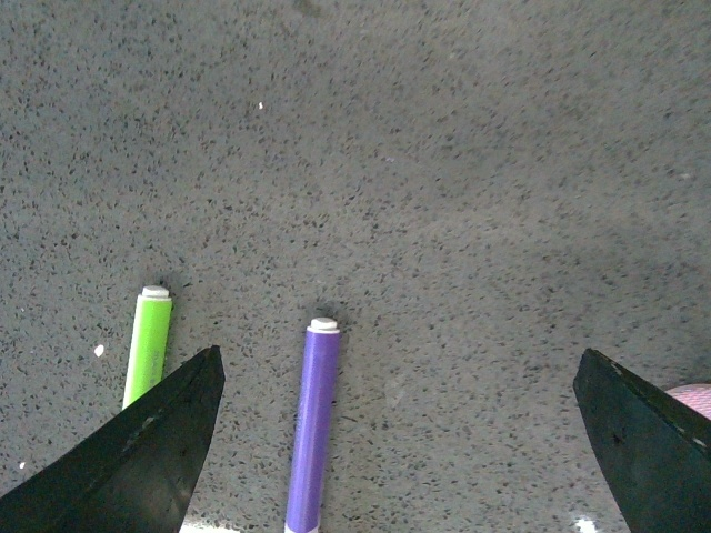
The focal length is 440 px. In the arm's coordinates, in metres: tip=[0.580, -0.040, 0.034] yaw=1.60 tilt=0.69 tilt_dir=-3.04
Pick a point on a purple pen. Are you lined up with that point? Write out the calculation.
Purple pen: at (322, 333)
Going straight down, the gripper lands at: (383, 357)
Error right in the image ≈ -0.027 m
Error up in the image ≈ 0.011 m
Image right, in the arm's axes = (cos(yaw), sin(yaw)) = (cos(1.60), sin(1.60)) = (-0.029, 1.000)
Image up, in the arm's axes = (-sin(yaw), cos(yaw)) = (-1.000, -0.029)
Move = error right · image right + error up · image up = -0.027 · (-0.029, 1.000) + 0.011 · (-1.000, -0.029) = (-0.010, -0.027) m
Target = tip + move = (0.580, -0.040) + (-0.010, -0.027) = (0.570, -0.067) m
Distance to move = √((-0.010)² + (-0.027)²) = 0.029 m
Lined up (within 0.02 m)? 0.029 ≥ 0.02, so no
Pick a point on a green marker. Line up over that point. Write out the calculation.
Green marker: at (153, 304)
Going straight down, the gripper lands at: (383, 357)
Error right in the image ≈ -0.106 m
Error up in the image ≈ 0.022 m
Image right, in the arm's axes = (cos(yaw), sin(yaw)) = (cos(1.60), sin(1.60)) = (-0.029, 1.000)
Image up, in the arm's axes = (-sin(yaw), cos(yaw)) = (-1.000, -0.029)
Move = error right · image right + error up · image up = -0.106 · (-0.029, 1.000) + 0.022 · (-1.000, -0.029) = (-0.019, -0.107) m
Target = tip + move = (0.580, -0.040) + (-0.019, -0.107) = (0.561, -0.147) m
Distance to move = √((-0.019)² + (-0.107)²) = 0.109 m
Lined up already (within 0.02 m)? 0.109 ≥ 0.02, so no
